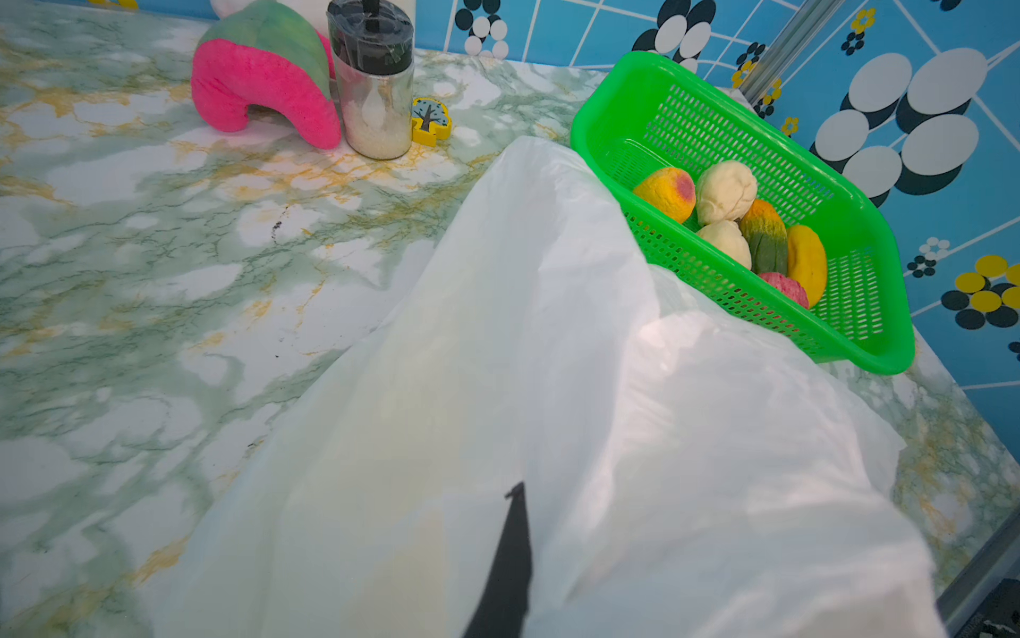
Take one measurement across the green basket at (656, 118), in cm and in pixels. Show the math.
Real size: about 37.8 cm
Opposite edges: (582, 108), (912, 329)
Size in the image = sqrt((912 - 582)^2 + (329 - 108)^2) = 397 px
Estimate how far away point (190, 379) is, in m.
0.235
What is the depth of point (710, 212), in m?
0.436
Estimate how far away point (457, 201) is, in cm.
37.1
